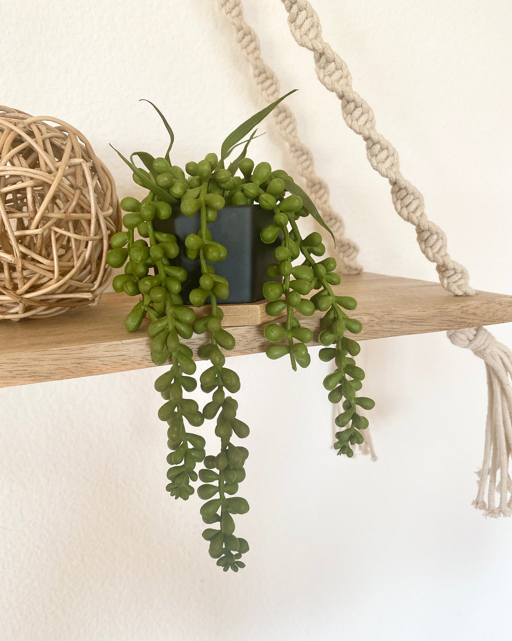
The physical width of the matte black planter at (236, 245) comes out to 9.2 cm.
Tip to tip, the macrame knot at (473, 339) measures about 4.3 cm.
Comparing the macrame knot at (473, 339) and the matte black planter at (236, 245), the more distant object is the macrame knot.
